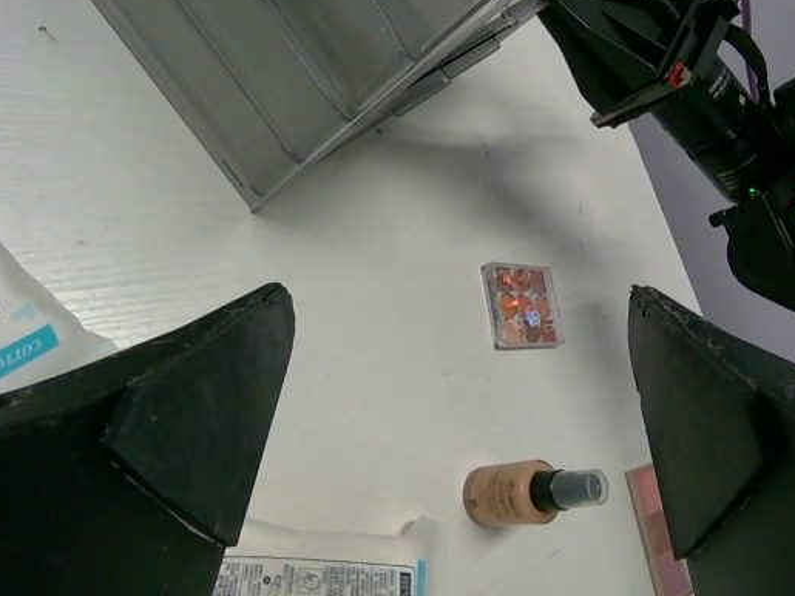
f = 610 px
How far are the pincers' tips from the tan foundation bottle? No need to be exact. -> 0.25 metres
